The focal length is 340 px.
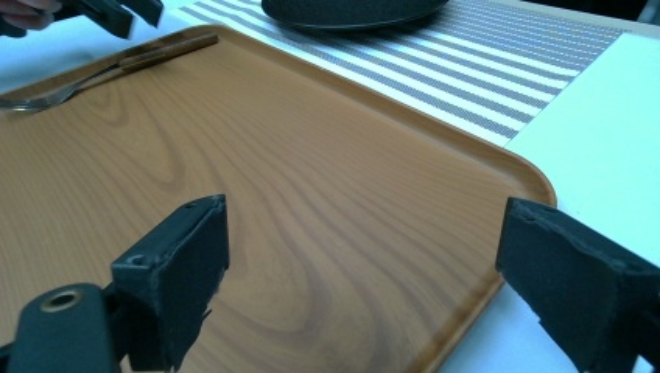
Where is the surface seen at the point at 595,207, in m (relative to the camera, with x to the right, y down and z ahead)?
(0.139, 0.011, 0.175)

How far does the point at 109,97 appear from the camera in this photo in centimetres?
29.1

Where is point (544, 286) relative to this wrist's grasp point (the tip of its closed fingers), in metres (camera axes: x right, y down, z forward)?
(0.043, 0.018, -0.032)

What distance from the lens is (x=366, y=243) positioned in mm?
166

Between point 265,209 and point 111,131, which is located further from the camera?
point 111,131

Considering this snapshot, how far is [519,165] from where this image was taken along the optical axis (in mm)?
185

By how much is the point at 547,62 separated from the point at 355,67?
16.1 centimetres

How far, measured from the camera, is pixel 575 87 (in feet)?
0.831

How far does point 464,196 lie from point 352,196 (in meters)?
0.060

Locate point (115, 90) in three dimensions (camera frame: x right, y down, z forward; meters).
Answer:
(-0.190, -0.085, 0.300)

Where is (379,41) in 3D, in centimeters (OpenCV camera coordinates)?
(4.9, -14.5, 33.7)

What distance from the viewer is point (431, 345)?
131 mm

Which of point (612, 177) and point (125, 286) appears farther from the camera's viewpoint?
point (612, 177)

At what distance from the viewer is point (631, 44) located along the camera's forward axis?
29.2cm

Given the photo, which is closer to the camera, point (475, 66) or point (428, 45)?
point (475, 66)

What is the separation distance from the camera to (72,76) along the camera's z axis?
31.3 cm

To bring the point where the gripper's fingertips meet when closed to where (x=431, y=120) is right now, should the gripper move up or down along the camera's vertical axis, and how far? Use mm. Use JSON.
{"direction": "up", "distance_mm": 49}

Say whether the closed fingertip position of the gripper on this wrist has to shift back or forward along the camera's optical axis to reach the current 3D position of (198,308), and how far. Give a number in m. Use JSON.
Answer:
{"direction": "back", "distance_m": 0.036}

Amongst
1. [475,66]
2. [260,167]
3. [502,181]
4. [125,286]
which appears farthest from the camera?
[475,66]

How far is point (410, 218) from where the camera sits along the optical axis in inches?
6.88

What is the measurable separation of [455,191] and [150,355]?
0.529 ft

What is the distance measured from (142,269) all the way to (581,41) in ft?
1.267

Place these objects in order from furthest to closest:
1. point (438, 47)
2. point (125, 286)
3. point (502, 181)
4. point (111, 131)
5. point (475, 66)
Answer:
point (438, 47), point (475, 66), point (111, 131), point (502, 181), point (125, 286)

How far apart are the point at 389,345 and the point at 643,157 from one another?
0.191 metres

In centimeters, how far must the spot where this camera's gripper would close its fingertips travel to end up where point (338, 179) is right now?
8.7

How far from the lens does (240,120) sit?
0.821ft

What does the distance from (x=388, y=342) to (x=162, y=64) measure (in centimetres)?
32.6
